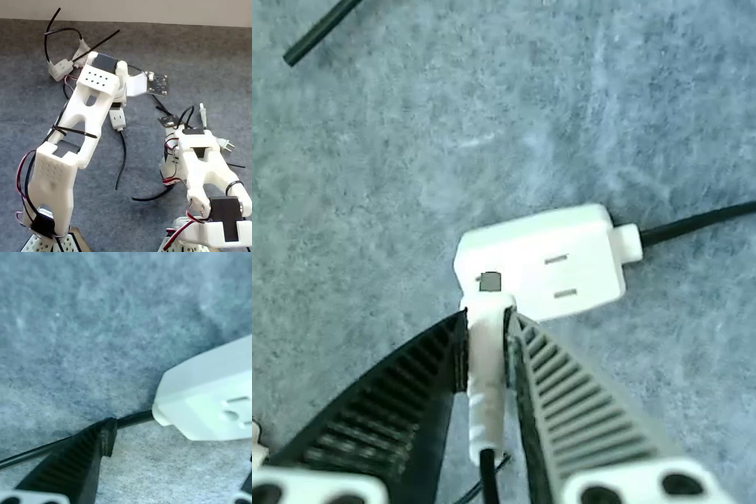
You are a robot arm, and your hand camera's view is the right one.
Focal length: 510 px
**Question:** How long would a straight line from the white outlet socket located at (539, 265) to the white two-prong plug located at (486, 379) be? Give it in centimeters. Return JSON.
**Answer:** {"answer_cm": 4.0}

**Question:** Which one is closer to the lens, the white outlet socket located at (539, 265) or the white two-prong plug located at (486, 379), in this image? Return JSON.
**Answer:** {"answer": "white two-prong plug"}

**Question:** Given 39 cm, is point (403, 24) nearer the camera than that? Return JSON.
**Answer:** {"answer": true}

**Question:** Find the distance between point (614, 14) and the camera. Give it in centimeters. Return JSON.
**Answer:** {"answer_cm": 14.7}

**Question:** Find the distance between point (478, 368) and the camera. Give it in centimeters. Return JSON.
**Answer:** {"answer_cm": 13.2}

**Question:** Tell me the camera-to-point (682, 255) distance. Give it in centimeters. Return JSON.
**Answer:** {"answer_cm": 16.7}

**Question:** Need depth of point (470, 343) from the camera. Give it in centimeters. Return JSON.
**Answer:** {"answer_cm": 13.3}

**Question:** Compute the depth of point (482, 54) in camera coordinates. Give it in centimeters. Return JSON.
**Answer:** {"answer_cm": 15.8}

